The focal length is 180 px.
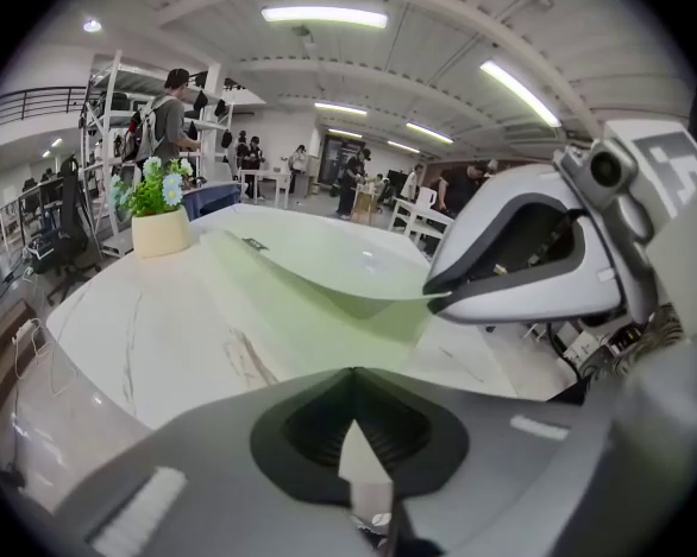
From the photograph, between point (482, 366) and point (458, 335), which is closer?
point (482, 366)

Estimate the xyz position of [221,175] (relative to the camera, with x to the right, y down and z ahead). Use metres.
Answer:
(-1.953, -1.615, 2.211)

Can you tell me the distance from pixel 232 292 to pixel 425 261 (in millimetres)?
485

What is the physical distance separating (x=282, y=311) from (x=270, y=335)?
42 millimetres

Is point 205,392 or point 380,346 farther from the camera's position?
point 380,346

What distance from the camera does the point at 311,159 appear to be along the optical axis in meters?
4.617

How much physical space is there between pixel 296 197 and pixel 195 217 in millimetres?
4061

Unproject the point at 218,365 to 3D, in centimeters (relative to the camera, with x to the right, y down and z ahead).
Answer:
(-12.6, 8.4, 14.0)

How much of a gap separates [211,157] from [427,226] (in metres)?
3.642

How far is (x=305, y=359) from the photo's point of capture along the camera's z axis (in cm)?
17.4

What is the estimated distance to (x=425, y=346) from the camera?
0.223 m

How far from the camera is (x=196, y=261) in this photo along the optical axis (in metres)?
0.264

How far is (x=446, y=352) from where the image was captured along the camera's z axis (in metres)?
0.220

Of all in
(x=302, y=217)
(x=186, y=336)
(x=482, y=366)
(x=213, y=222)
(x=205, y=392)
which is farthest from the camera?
(x=302, y=217)

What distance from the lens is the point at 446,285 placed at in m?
0.089

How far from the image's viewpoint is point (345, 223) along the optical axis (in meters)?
0.669

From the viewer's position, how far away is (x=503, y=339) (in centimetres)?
148.0

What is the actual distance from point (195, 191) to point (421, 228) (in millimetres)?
2344

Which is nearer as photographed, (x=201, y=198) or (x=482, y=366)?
(x=482, y=366)

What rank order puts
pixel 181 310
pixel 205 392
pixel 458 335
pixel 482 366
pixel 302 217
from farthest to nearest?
pixel 302 217 > pixel 458 335 > pixel 482 366 > pixel 181 310 > pixel 205 392

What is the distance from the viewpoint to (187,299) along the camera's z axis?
0.192 meters

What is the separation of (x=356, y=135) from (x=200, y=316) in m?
6.758

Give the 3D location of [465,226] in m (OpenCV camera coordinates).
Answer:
(0.066, -0.030, 0.089)
